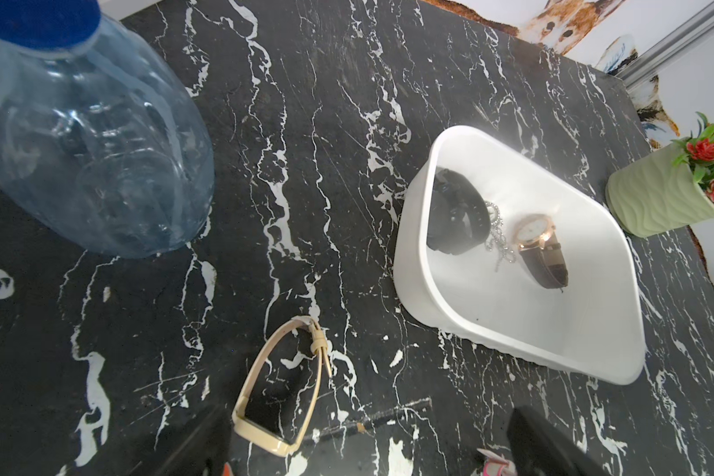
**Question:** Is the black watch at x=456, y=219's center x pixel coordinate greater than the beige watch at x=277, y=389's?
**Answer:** Yes.

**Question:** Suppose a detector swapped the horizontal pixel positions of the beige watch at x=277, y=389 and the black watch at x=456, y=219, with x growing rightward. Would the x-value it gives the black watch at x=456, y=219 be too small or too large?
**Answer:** Too small.

